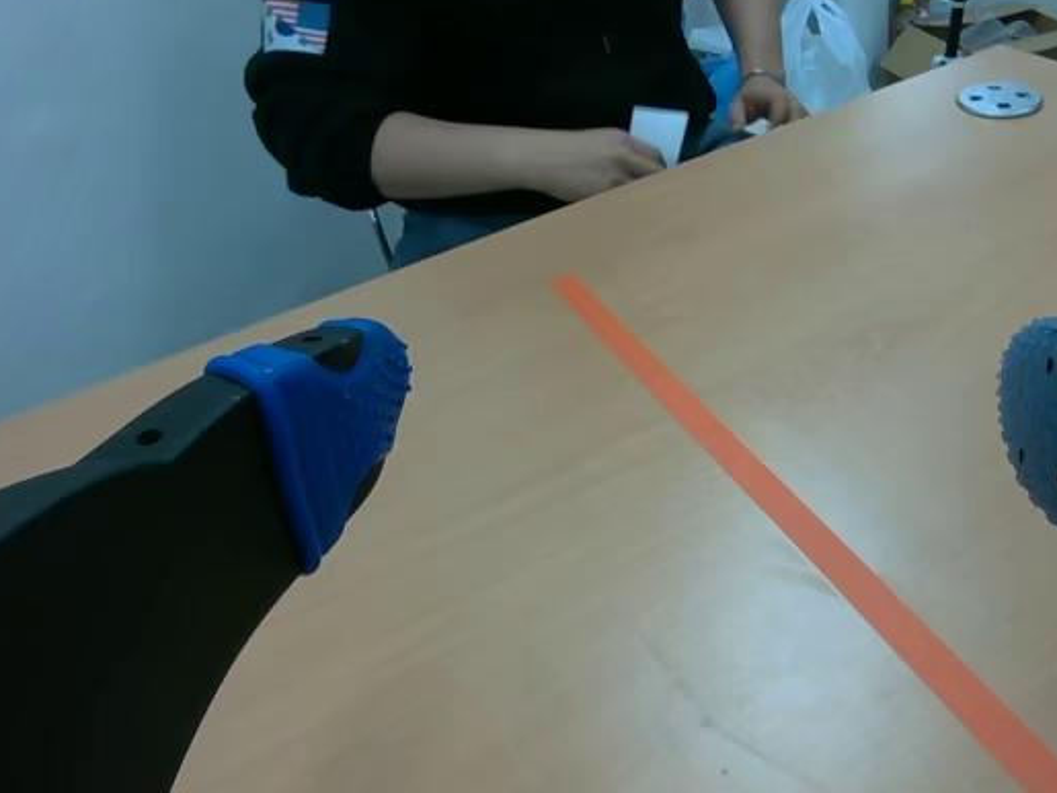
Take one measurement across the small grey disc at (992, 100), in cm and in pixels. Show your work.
Physical size: about 7.6 cm
Edge pixels: (959, 100), (1043, 100)
Size in pixels = 1043 - 959 = 84 px
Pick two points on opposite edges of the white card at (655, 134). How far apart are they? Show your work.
Physical size: about 5.7 cm
Edge pixels: (632, 130), (684, 140)
Size in pixels = sqrt((684 - 632)^2 + (140 - 130)^2) = 53 px
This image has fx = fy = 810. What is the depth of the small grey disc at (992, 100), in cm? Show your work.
Distance from the camera = focal length * physical size / size in pixels = 810 * 7.6 / 84 = 73.3 cm
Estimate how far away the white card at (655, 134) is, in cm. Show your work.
Distance from the camera = focal length * physical size / size in pixels = 810 * 5.7 / 53 = 87.1 cm
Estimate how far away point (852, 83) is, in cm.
211.8
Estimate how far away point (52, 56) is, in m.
0.785
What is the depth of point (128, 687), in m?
0.072
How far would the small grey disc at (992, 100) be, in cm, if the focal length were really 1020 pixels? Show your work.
Distance from the camera = focal length * physical size / size in pixels = 1020 * 7.6 / 84 = 92.3 cm
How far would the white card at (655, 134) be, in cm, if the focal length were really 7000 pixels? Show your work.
Distance from the camera = focal length * physical size / size in pixels = 7000 * 5.7 / 53 = 752.8 cm
